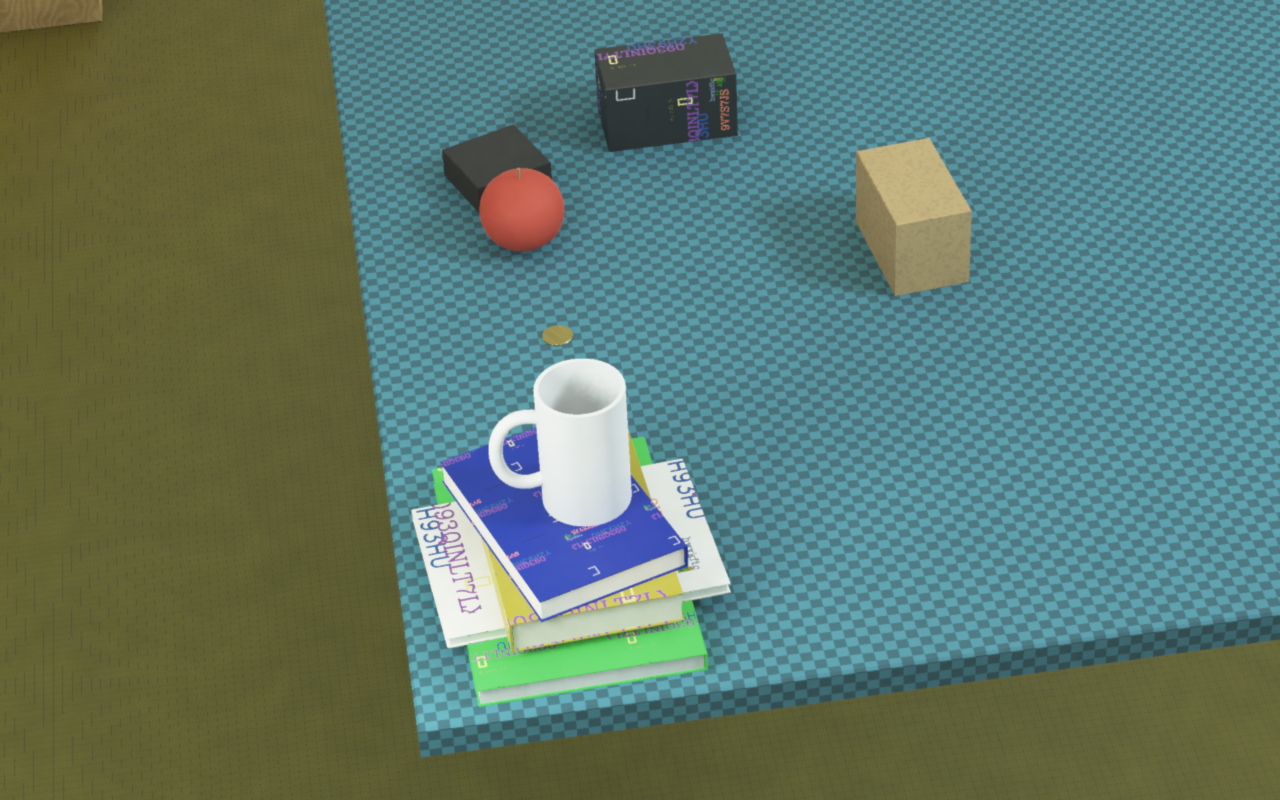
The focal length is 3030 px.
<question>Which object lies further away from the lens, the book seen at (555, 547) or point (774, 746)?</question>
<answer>point (774, 746)</answer>
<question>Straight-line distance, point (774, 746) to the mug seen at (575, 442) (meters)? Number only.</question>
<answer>1.19</answer>
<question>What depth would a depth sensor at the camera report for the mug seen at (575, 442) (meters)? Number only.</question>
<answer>2.16</answer>
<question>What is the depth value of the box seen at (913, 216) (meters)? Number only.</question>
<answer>2.49</answer>
